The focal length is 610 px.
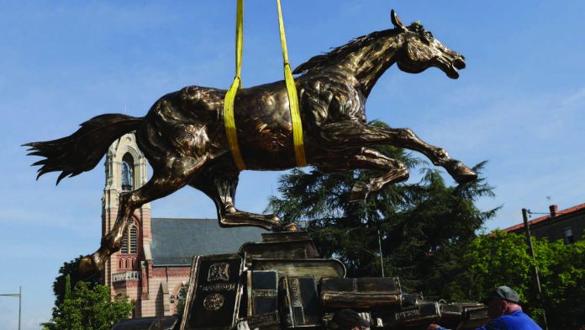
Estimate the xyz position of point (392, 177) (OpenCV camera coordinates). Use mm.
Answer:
(1101, 135, 6754)

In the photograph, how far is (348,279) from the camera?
19.0 feet

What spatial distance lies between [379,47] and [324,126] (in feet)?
4.52

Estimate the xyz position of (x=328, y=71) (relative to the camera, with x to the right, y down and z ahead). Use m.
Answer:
(0.42, -1.09, 7.18)

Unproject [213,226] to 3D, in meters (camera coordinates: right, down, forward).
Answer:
(-8.64, 6.72, 66.44)

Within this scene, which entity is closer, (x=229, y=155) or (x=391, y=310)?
(x=391, y=310)

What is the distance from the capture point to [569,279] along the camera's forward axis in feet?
89.4

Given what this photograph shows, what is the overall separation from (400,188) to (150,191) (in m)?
24.0

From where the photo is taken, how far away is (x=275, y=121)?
6.77 metres

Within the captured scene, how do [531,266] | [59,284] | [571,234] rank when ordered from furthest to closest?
[59,284] > [571,234] > [531,266]

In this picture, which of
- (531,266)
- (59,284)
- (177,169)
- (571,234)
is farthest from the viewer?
(59,284)

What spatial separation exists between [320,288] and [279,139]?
70.9 inches

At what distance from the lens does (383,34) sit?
760 cm

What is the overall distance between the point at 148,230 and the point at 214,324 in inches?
2253

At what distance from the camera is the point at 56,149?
7426 millimetres

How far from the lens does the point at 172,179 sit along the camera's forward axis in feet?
21.9

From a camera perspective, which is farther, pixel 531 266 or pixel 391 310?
pixel 531 266

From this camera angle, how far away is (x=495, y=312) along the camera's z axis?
4336mm

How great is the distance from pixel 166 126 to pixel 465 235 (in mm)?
25342

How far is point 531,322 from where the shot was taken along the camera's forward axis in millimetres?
4211

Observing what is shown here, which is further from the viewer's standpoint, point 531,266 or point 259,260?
point 531,266

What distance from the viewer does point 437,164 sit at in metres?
6.68

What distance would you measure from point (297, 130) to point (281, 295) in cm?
192
